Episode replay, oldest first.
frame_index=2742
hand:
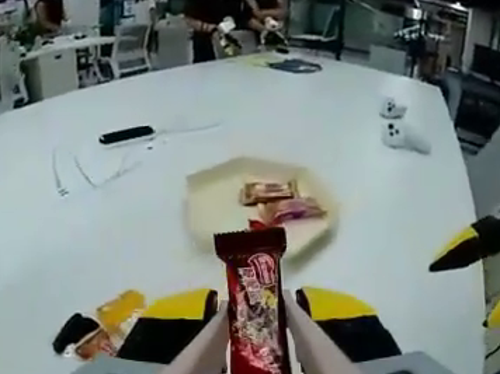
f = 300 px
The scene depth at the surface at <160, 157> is 20.5 inches.
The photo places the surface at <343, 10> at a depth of 69.9 inches.
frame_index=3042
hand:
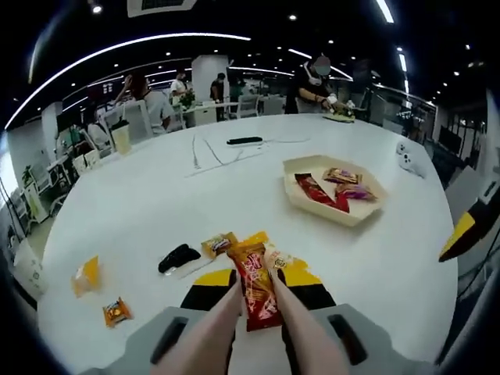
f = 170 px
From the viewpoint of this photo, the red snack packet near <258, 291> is 4.1 inches away.
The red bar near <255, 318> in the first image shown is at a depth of 3.9 inches.
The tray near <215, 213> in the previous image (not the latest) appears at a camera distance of 15.6 inches.
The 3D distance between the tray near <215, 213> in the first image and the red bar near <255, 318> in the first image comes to 11.8 inches.
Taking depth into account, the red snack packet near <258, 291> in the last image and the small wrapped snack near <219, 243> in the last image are 3.8 inches apart.
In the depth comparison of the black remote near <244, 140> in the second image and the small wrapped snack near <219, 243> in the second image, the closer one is the small wrapped snack.
